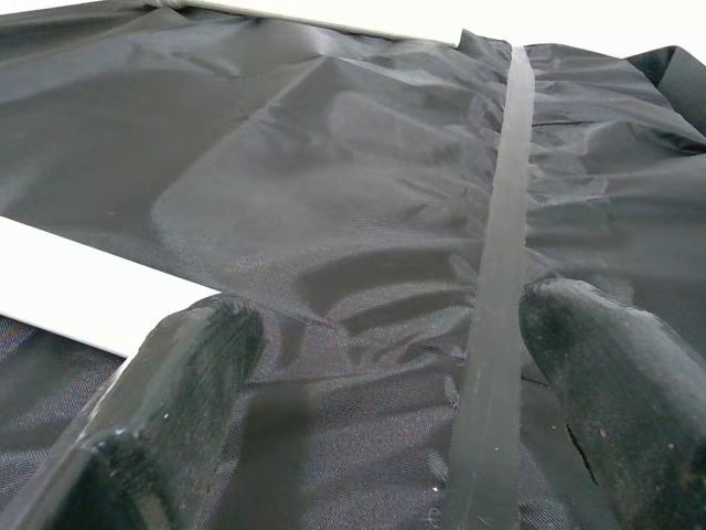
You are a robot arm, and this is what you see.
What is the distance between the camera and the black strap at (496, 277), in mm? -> 164 mm.
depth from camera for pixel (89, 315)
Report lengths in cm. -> 12.0 cm.
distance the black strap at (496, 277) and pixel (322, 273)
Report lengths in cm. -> 6.4 cm.
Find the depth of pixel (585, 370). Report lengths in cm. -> 7.7 cm.
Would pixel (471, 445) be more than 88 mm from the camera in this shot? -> Yes.
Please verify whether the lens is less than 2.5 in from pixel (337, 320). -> No.
